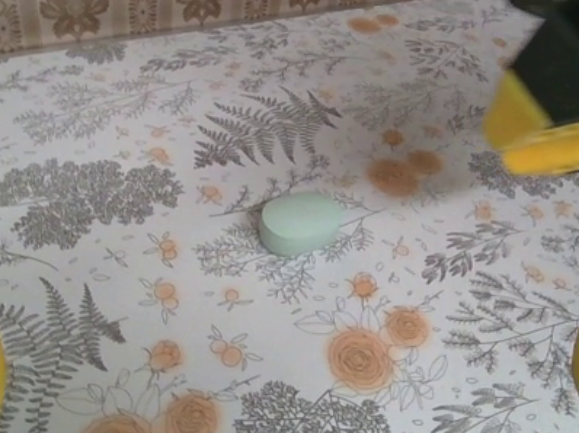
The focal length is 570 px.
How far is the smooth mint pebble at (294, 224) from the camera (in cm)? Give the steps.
Actual size ~ 6.0 cm
Endpoints: (257, 229), (343, 219)
Size in pixels = sqrt((343 - 257)**2 + (229 - 219)**2) = 87 px
Depth = focal length * actual size / size in pixels = 570 * 6.0 / 87 = 39.3 cm
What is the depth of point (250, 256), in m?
0.393
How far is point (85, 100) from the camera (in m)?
0.499
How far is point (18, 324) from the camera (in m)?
0.329
